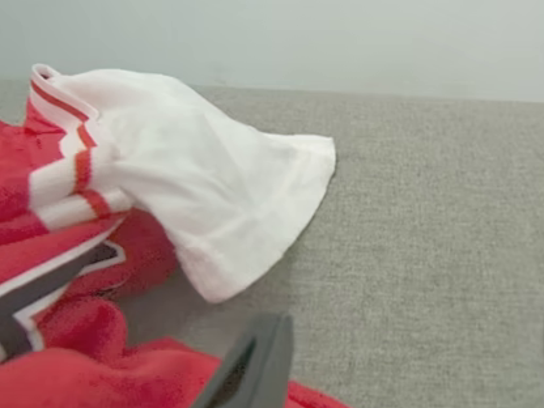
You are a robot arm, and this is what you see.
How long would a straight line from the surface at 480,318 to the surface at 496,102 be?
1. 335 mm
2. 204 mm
2
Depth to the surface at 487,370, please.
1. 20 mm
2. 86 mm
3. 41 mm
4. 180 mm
4
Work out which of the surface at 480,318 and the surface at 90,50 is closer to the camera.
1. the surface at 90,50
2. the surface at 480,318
2
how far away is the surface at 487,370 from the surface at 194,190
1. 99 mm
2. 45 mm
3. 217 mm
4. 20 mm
1
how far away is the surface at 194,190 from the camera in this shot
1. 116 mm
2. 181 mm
2
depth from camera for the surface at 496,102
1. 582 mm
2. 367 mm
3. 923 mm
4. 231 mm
2
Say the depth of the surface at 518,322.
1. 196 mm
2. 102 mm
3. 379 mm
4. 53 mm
1
